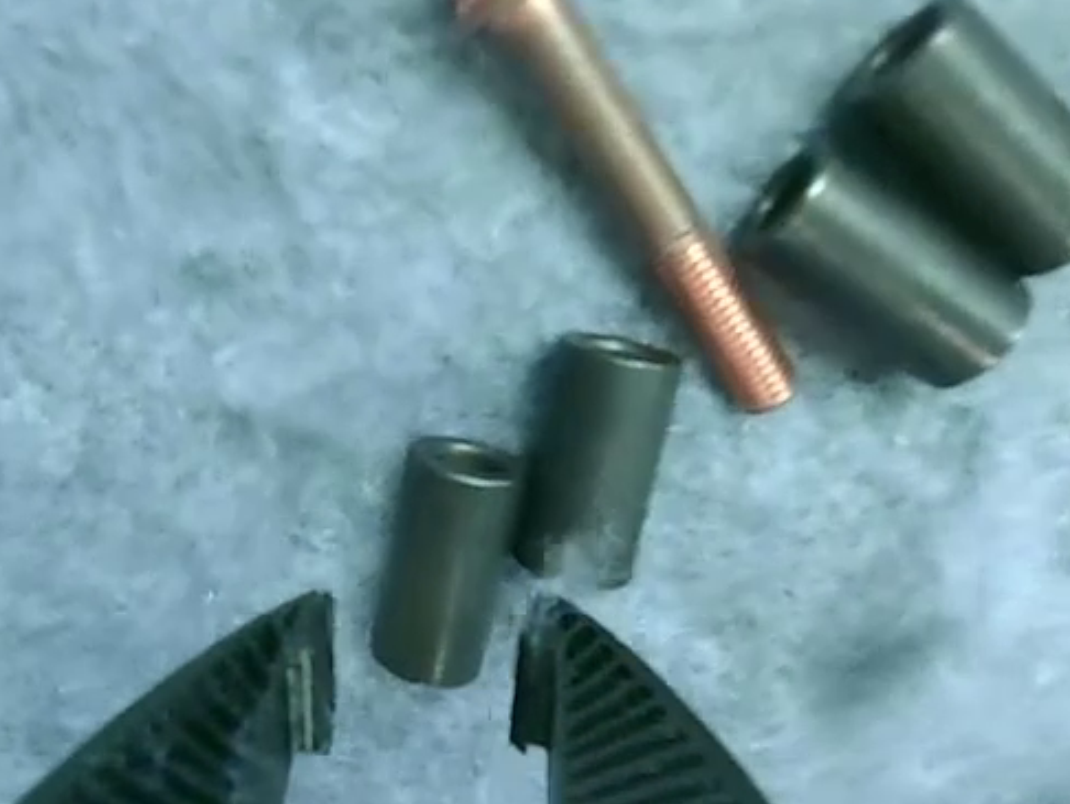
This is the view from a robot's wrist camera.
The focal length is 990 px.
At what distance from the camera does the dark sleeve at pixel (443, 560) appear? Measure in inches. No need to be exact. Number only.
6
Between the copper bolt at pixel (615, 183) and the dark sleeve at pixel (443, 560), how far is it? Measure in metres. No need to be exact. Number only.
0.06
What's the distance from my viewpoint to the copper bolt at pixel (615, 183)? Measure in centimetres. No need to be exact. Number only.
13
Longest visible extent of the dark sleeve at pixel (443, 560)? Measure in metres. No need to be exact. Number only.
0.04
